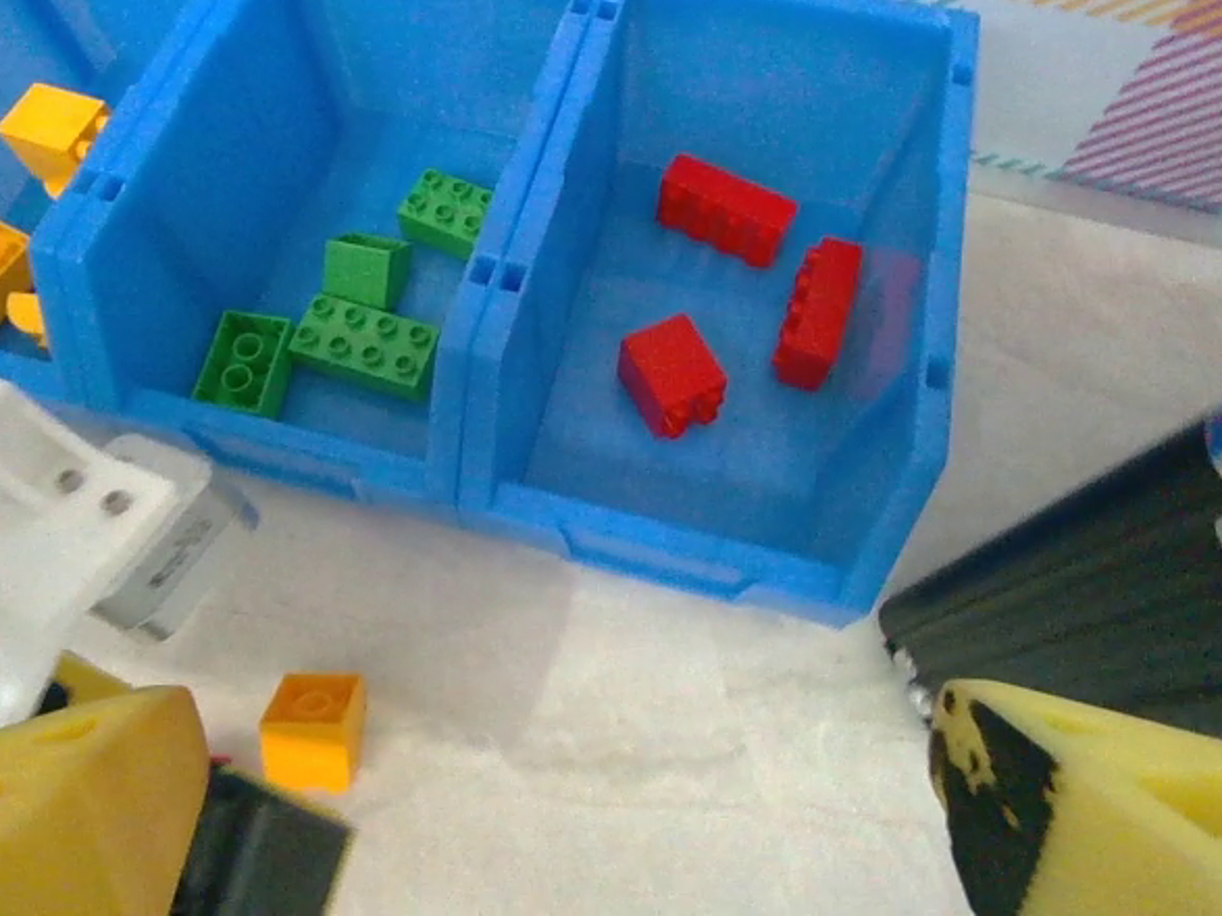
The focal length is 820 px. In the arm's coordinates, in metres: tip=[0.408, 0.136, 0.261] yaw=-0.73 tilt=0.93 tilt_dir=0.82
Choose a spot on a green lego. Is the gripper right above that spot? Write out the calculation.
Green lego: pixel (444, 209)
Going straight down, the gripper lands at: (547, 804)
Offset right in the image ~ -0.050 m
Offset up in the image ~ 0.261 m
Image right, in the arm's axes = (cos(yaw), sin(yaw)) = (cos(-0.73), sin(-0.73)) = (0.745, -0.667)
Image up, in the arm's axes = (-sin(yaw), cos(yaw)) = (0.667, 0.745)
Move = offset right * image right + offset up * image up = -0.050 * (0.745, -0.667) + 0.261 * (0.667, 0.745) = (0.137, 0.228) m
Goal = tip + move = (0.408, 0.136) + (0.137, 0.228) = (0.545, 0.364) m
Distance to move = sqrt(0.137**2 + 0.228**2) = 0.266 m
Lined up (within 0.02 m)? 0.266 >= 0.02, so no
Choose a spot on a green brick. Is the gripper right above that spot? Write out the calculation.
Green brick: pixel (365, 344)
Going straight down, the gripper lands at: (547, 804)
Offset right in the image ~ -0.082 m
Offset up in the image ~ 0.187 m
Image right, in the arm's axes = (cos(yaw), sin(yaw)) = (cos(-0.73), sin(-0.73)) = (0.745, -0.667)
Image up, in the arm's axes = (-sin(yaw), cos(yaw)) = (0.667, 0.745)
Move = offset right * image right + offset up * image up = -0.082 * (0.745, -0.667) + 0.187 * (0.667, 0.745) = (0.064, 0.194) m
Goal = tip + move = (0.408, 0.136) + (0.064, 0.194) = (0.472, 0.330) m
Distance to move = sqrt(0.064**2 + 0.194**2) = 0.204 m
Lined up (within 0.02 m)? 0.204 >= 0.02, so no
